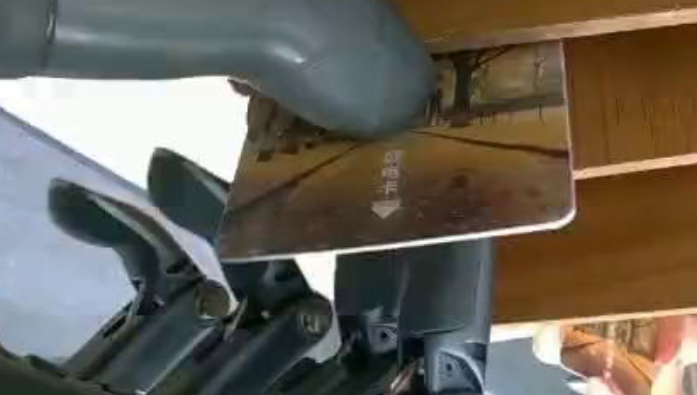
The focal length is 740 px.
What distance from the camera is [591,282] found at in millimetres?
161

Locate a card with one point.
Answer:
[409, 178]

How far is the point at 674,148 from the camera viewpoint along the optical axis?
136mm

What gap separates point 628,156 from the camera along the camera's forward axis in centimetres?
13.9

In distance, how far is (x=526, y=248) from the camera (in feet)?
0.564

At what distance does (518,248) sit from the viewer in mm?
173

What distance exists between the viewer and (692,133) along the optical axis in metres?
0.136
